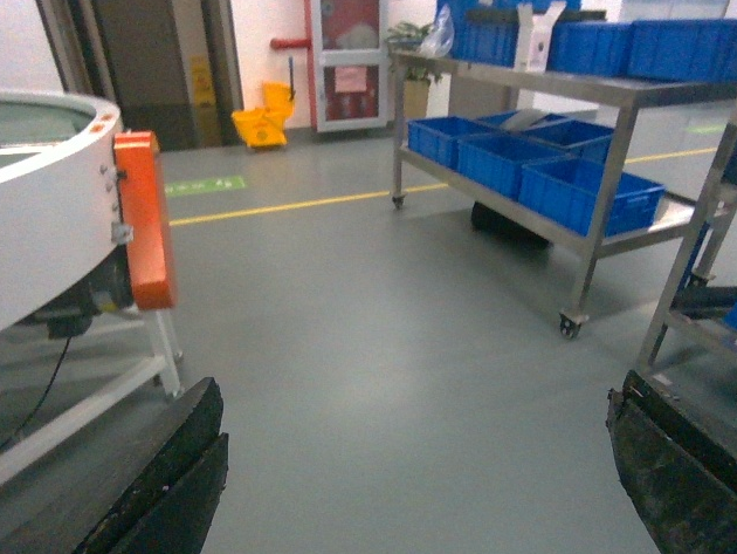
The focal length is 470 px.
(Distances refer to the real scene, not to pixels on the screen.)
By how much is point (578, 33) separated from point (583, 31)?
2.4 centimetres

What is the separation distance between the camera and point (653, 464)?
8.4 cm

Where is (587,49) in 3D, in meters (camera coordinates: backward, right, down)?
(-1.791, 0.835, -0.866)

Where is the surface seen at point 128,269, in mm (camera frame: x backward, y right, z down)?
(-1146, -576, -17)

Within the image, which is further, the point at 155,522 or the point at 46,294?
the point at 46,294

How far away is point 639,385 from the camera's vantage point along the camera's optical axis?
93 mm

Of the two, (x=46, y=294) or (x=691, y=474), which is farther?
(x=46, y=294)

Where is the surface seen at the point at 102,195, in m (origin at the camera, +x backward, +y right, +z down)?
(-1.053, -0.584, -0.180)

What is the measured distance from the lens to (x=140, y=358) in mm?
1493

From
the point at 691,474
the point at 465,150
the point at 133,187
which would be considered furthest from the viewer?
the point at 465,150

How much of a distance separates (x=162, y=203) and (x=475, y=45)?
167.4cm

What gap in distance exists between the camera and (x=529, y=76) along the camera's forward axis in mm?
1750

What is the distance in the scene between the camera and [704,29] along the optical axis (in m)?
1.46

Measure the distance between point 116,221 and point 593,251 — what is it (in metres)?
1.44

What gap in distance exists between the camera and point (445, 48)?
2.33 meters

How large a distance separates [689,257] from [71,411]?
177.7 centimetres

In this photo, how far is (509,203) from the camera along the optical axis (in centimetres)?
198.4

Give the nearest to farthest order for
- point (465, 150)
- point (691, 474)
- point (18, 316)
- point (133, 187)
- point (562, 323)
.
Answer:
point (691, 474) → point (18, 316) → point (133, 187) → point (562, 323) → point (465, 150)

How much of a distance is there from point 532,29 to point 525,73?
8.34 inches

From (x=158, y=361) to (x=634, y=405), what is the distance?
5.035 feet

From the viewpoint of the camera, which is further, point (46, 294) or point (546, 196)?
point (546, 196)

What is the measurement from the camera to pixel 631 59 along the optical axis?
5.552 feet

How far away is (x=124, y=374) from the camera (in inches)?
54.18
